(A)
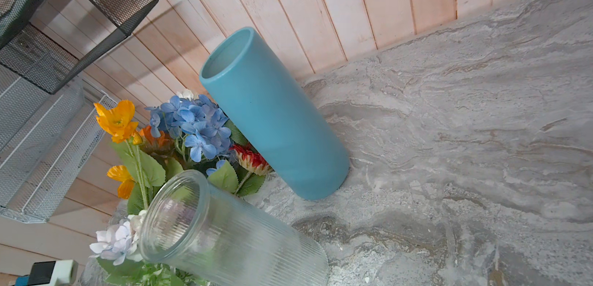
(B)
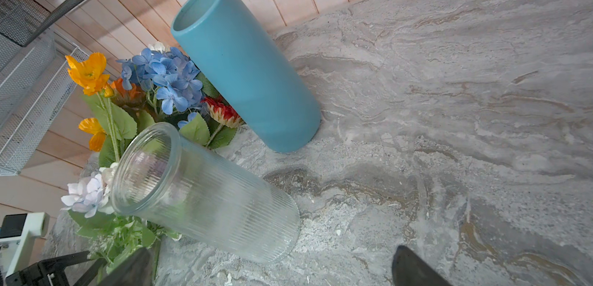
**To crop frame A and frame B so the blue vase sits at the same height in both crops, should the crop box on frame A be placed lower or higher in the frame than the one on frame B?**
Lower.

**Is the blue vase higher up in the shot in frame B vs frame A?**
Yes.

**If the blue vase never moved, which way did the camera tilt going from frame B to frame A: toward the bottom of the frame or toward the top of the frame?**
Toward the top of the frame.

